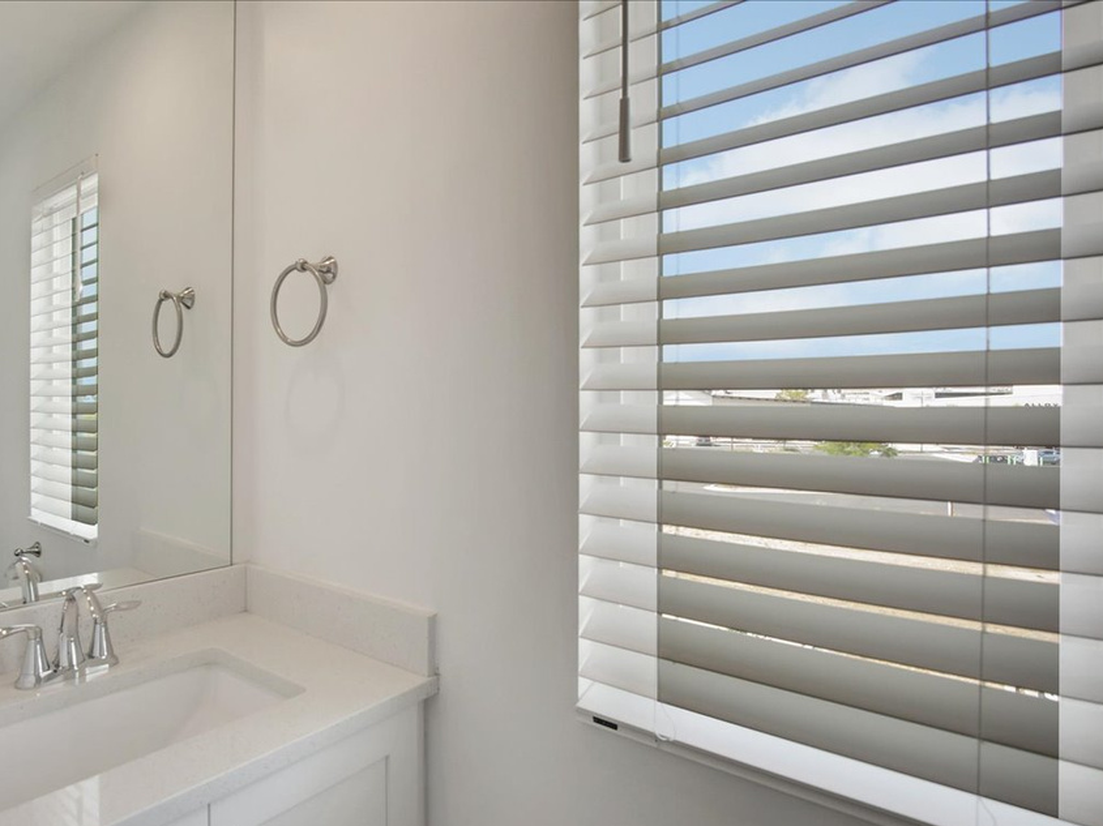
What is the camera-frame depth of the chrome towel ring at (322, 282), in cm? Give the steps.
Edge pixels: (310, 260), (287, 346)
Actual size parallel to the image plane ≈ 18.6 cm
Size in the image = √((310 − 287)² + (346 − 260)²) = 89 px
Focal length ≈ 620 px
Distance = focal length × actual size / size in the image = 620 × 18.6 / 89 = 129.6 cm
